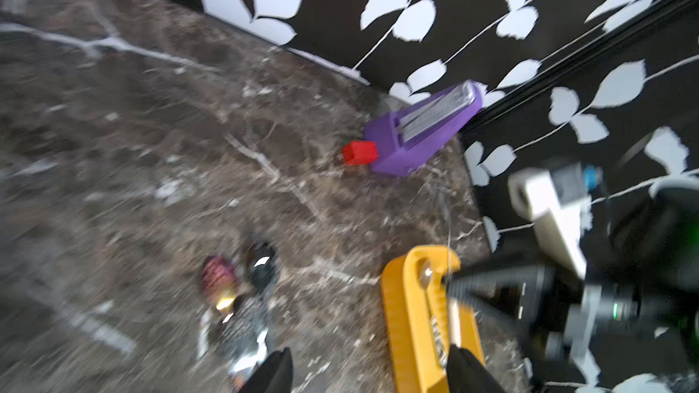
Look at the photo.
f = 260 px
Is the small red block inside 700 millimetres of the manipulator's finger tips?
Yes
